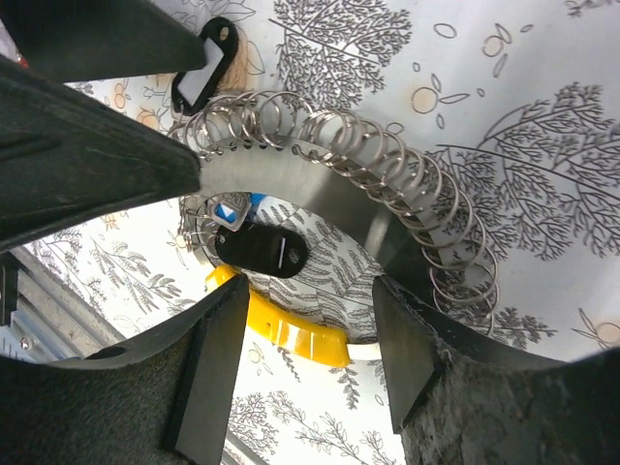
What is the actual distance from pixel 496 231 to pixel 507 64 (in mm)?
53

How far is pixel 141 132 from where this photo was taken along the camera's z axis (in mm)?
97

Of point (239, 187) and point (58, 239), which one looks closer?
point (239, 187)

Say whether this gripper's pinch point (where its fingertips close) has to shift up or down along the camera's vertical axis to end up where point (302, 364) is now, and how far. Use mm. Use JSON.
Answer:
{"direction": "down", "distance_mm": 42}

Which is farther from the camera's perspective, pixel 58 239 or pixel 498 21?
pixel 58 239

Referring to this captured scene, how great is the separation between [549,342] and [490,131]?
0.073 m

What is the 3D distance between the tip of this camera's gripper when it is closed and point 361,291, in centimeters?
2.3

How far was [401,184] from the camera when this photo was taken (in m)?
0.138

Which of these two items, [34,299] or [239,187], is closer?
[239,187]

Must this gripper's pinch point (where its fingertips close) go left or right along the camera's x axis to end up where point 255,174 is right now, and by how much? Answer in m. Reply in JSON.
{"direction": "left", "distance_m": 0.024}

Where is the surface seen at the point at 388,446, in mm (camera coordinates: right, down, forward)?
(33, 91, 164)

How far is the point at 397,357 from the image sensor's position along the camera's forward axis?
111mm

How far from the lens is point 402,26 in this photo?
13.2 centimetres

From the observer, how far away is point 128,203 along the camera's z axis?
107 mm

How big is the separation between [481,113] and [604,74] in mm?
33

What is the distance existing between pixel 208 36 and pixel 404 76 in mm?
95

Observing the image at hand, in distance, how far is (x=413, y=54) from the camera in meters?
0.131

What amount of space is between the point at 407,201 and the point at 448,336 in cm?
6.3

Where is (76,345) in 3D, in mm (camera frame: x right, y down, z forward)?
(-183, 83, 289)

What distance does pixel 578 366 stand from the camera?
1.57 inches

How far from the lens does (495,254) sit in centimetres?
12.9

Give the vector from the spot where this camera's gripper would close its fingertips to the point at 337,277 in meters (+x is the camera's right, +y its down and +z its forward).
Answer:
(0.011, -0.001, 0.013)

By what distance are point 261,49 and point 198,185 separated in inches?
3.29

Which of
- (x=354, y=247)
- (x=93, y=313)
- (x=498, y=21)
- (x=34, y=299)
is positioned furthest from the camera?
(x=34, y=299)

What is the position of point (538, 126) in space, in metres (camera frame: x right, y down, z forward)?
(0.070, -0.034, 0.117)

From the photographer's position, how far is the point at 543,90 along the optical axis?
0.376 ft

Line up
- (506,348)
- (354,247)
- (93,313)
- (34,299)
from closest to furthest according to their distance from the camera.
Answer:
(506,348)
(354,247)
(93,313)
(34,299)
